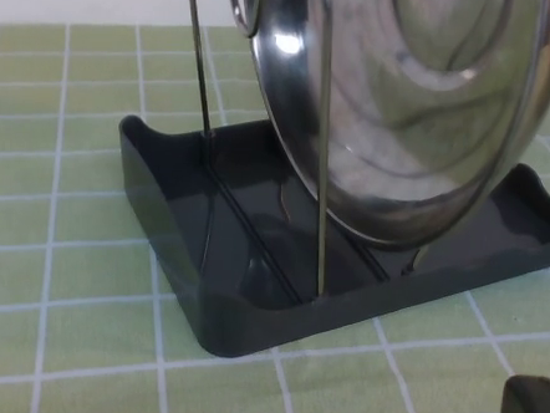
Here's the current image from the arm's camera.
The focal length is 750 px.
is the lid at x=421, y=80 nearer to camera compared to the surface at x=3, y=177
(yes/no) Yes
